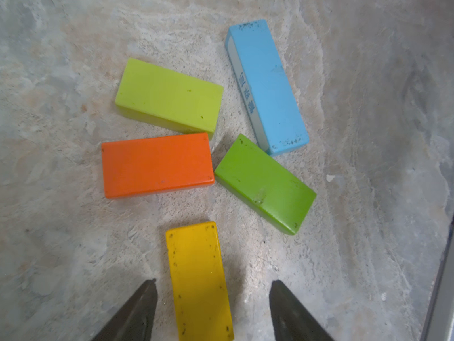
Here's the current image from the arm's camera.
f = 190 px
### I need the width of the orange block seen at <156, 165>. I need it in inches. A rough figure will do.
1 in

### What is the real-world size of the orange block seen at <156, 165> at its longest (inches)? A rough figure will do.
2 in

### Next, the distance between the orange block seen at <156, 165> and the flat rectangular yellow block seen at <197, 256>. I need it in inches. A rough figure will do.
2 in

